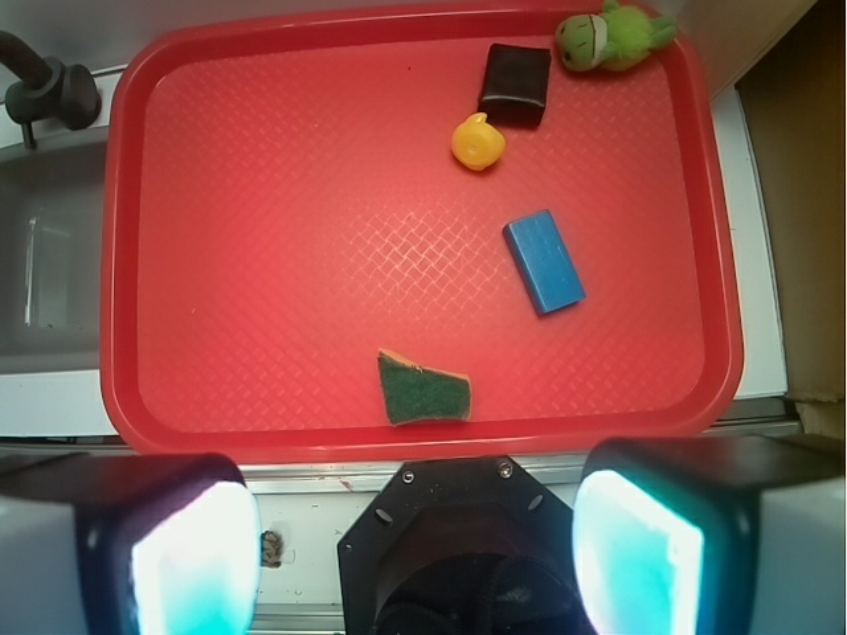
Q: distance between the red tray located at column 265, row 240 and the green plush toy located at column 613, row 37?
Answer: They're about 26.4 cm apart.
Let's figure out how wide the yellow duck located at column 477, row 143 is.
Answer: roughly 3.0 cm
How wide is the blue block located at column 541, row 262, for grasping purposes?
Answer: It's about 3.2 cm across.
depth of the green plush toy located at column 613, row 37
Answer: About 26.5 cm from the camera.
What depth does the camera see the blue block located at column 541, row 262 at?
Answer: Close to 27.0 cm.
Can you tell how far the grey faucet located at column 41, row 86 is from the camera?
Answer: The depth is 29.1 cm.
